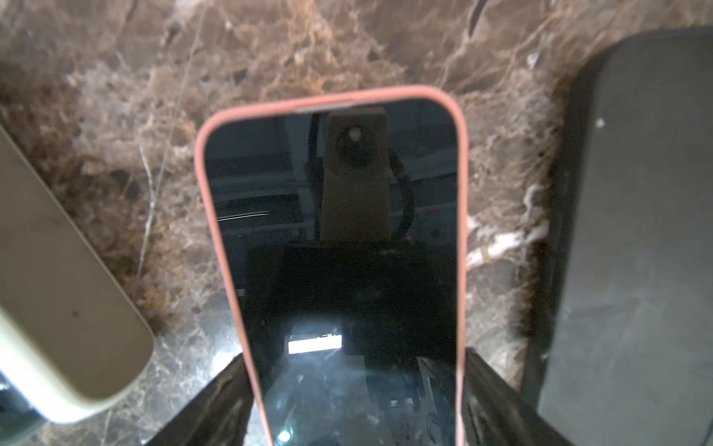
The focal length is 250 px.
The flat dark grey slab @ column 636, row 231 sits 86 mm from the camera.
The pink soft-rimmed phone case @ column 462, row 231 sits 77 mm from the camera.
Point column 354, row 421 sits 88 mm from the camera.
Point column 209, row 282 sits 88 mm from the camera.
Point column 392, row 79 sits 74 mm from the camera.
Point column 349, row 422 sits 88 mm from the camera.
